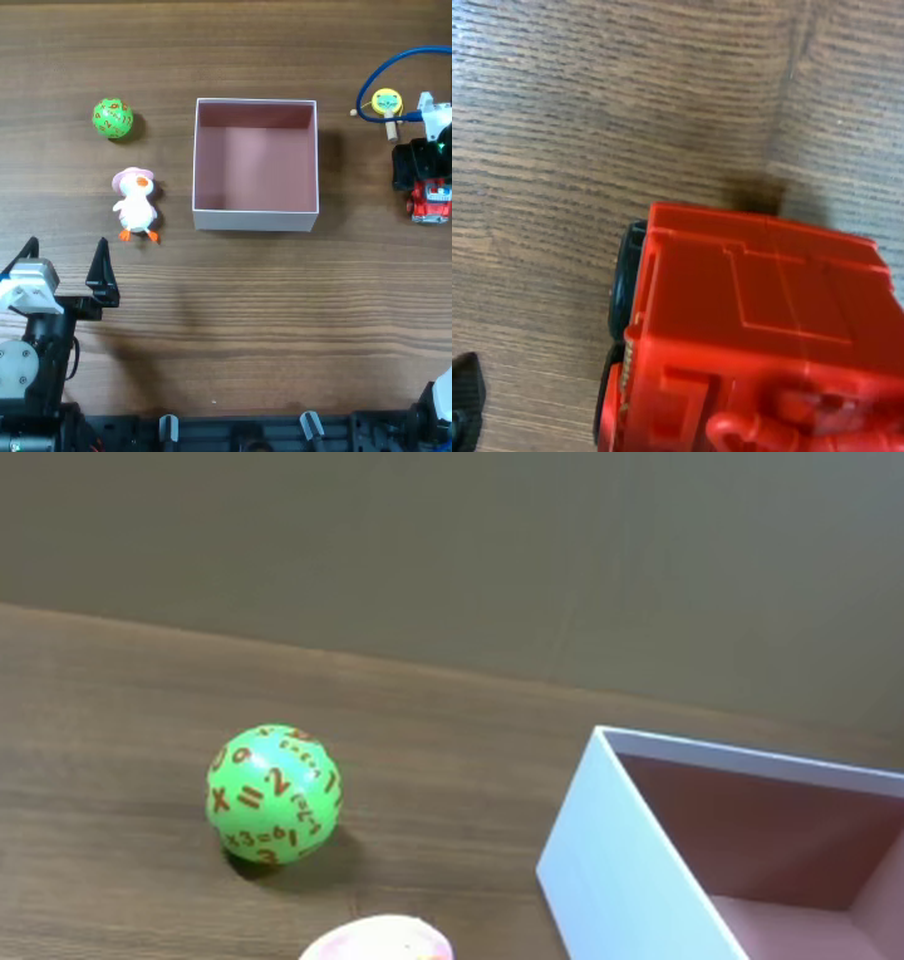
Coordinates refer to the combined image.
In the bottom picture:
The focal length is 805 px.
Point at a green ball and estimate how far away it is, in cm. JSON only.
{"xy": [272, 796], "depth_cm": 35.2}
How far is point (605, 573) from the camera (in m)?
0.610
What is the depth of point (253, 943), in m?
0.339
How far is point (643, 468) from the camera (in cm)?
56.9
